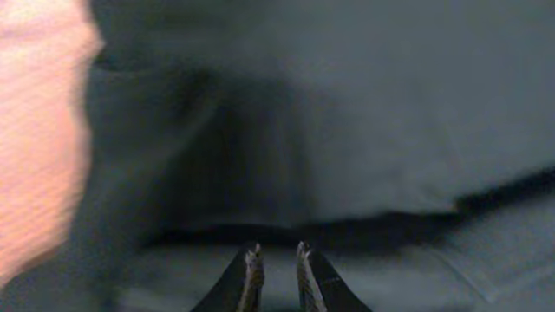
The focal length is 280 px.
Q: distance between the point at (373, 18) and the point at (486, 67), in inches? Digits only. 3.1
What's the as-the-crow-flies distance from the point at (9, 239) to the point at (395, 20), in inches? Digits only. 11.0
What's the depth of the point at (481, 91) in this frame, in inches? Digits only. 7.0
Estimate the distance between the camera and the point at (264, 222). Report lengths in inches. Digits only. 6.5
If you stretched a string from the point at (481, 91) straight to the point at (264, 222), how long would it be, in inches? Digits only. 6.3
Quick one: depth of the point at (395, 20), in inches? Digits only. 7.3
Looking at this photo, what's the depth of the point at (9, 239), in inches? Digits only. 6.7
